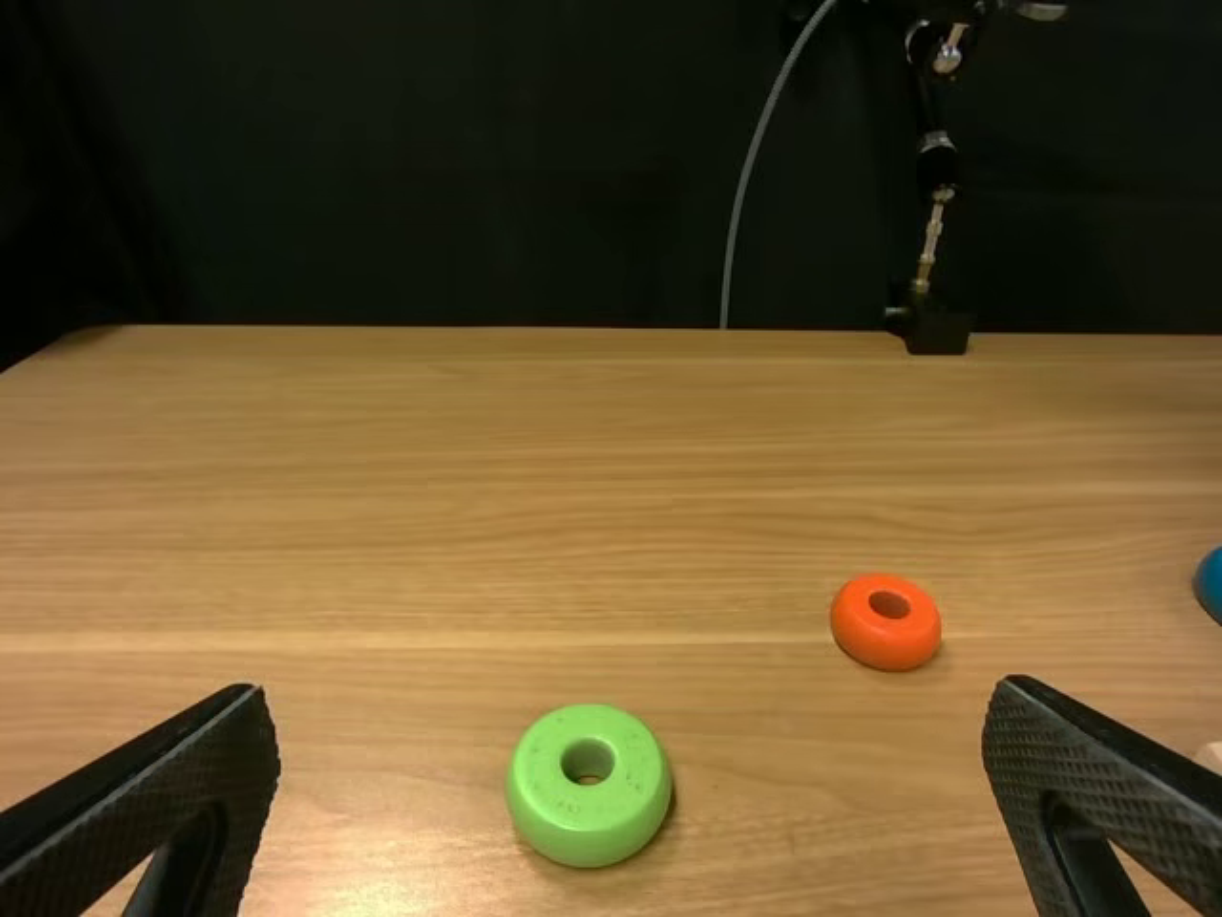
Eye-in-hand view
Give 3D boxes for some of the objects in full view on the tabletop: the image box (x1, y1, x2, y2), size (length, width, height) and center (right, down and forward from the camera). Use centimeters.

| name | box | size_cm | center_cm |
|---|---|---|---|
| green ring | [506, 705, 672, 867] | [4.8, 4.6, 2.2] | [-0.8, 10.6, 23.7] |

